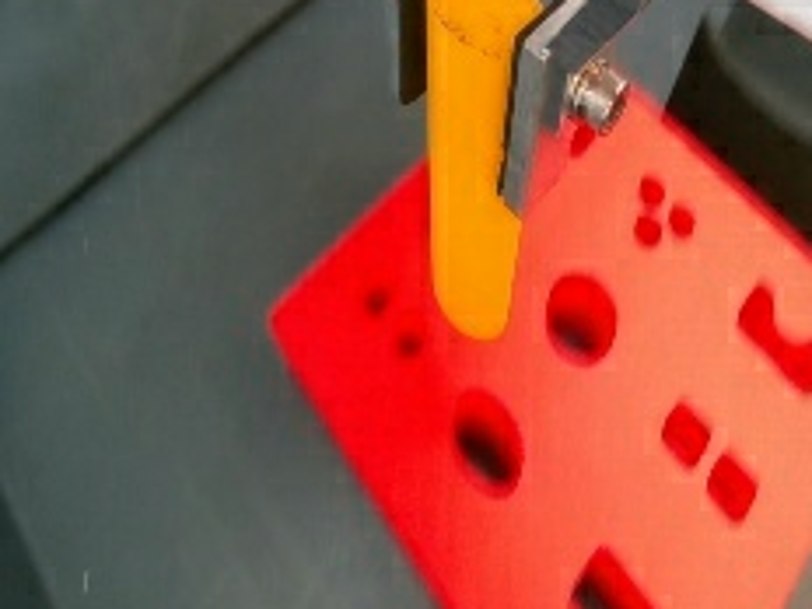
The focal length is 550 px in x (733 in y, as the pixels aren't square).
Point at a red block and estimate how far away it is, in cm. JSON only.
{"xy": [540, 481], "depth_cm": 24.4}
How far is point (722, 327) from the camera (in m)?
0.27
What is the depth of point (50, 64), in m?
0.34
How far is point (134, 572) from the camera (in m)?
0.27
